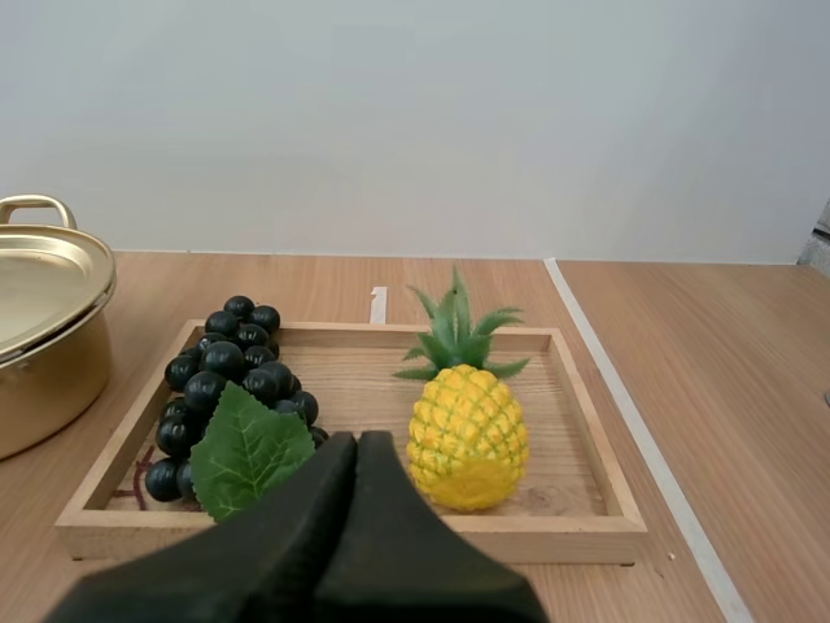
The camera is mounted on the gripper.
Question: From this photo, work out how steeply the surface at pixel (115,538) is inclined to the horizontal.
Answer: Approx. 87 degrees

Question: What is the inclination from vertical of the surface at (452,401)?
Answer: Approx. 67 degrees

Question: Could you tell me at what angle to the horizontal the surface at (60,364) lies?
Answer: Approx. 76 degrees

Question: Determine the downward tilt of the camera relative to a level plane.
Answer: Approx. 33 degrees

